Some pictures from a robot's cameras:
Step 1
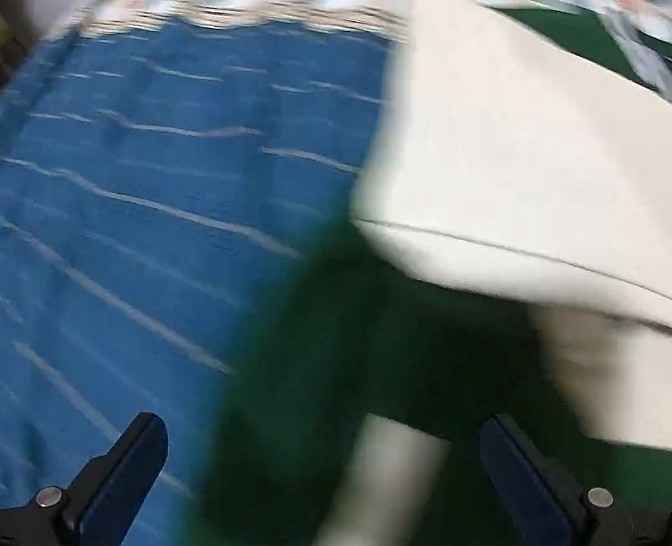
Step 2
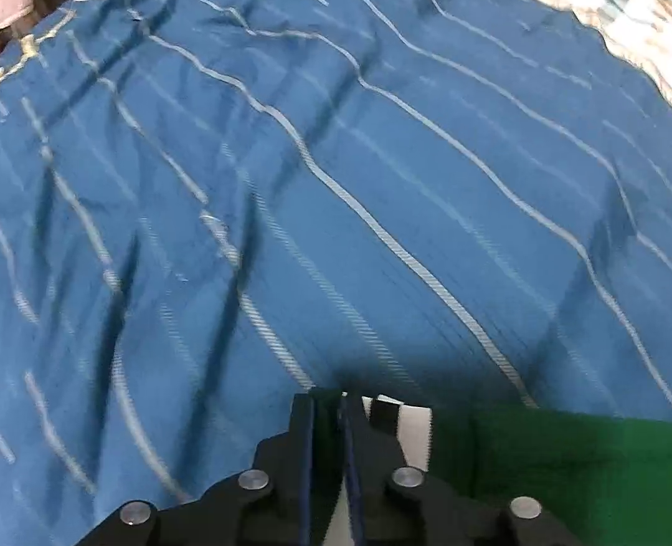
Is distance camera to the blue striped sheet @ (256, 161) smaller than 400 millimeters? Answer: yes
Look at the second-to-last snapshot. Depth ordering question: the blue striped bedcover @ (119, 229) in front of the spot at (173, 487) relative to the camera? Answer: no
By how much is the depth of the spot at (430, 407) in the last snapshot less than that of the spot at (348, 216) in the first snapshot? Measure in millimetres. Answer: 56 millimeters
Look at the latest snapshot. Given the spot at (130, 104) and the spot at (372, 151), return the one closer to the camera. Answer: the spot at (372, 151)
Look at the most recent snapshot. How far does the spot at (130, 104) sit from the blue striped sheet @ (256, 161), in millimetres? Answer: approximately 119 millimeters
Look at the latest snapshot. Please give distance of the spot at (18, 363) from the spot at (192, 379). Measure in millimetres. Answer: approximately 108 millimeters
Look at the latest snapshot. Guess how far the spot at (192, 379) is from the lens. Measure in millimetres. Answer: approximately 139 millimeters
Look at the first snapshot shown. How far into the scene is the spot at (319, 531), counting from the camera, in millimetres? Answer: approximately 128 millimeters
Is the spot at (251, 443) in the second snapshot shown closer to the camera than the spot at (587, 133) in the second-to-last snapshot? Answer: yes
